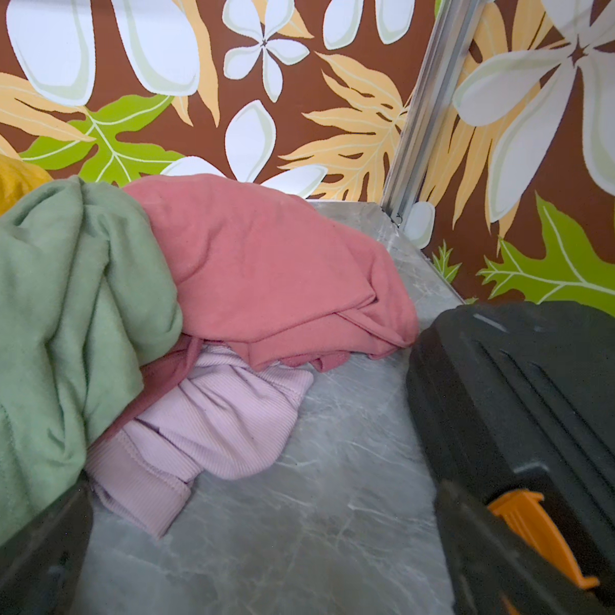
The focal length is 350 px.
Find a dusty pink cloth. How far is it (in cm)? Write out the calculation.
Position in the image: (219, 426)
Edge pixels: (167, 392), (241, 477)
Span in the image = sqrt((241 - 167)^2 + (477 - 392)^2) = 113 px
True span: about 6.0 cm
Distance from the camera = focal length * true span / span in the image = 350 * 6.0 / 113 = 18.6 cm
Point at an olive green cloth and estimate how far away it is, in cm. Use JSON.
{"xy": [41, 310], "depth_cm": 14.0}
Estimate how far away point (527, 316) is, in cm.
21.2
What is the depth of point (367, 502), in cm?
19.3
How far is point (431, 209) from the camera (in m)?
0.469
